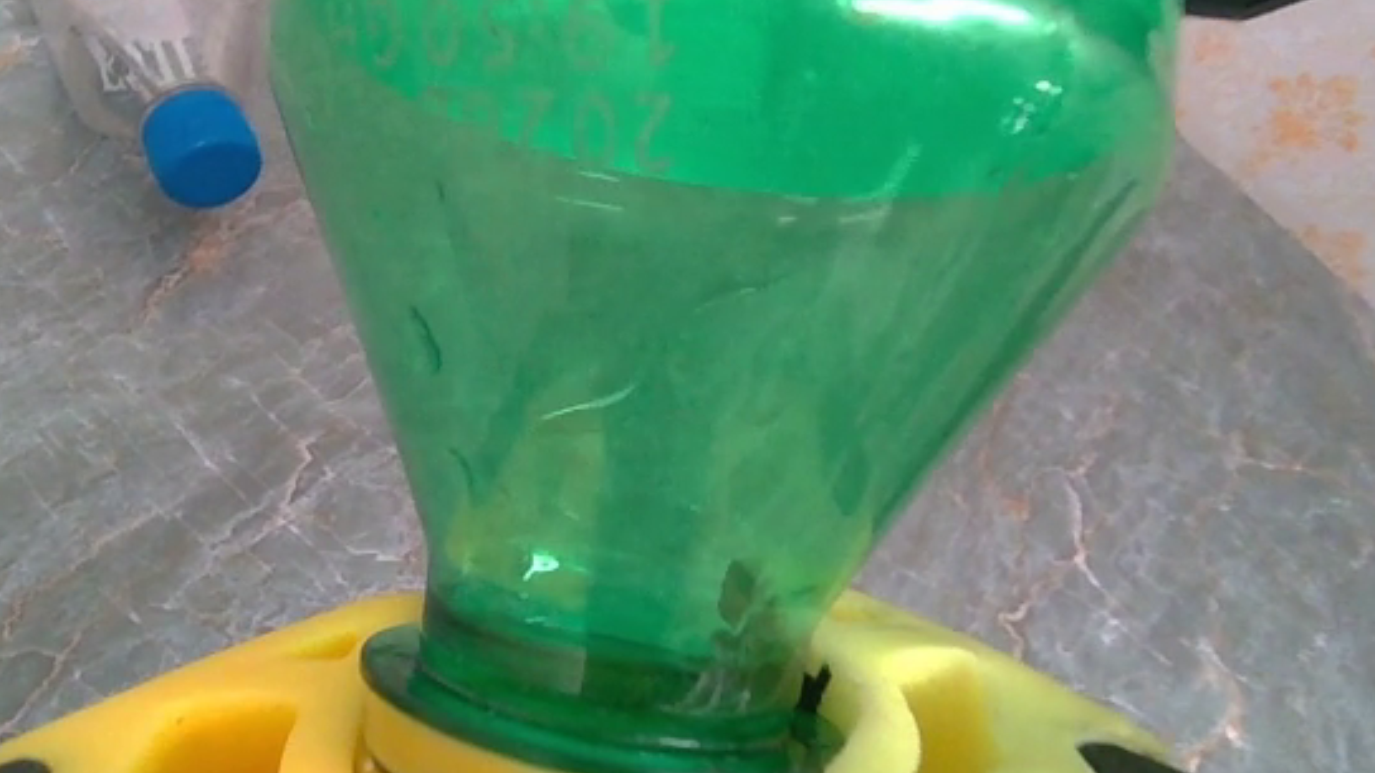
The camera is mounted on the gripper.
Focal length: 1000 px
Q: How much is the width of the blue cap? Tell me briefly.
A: I'd say 0.030 metres.
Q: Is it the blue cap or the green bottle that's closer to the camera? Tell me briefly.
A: The green bottle is nearer the lens.
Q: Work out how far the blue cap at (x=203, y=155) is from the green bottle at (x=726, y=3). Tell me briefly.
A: approx 0.251 metres
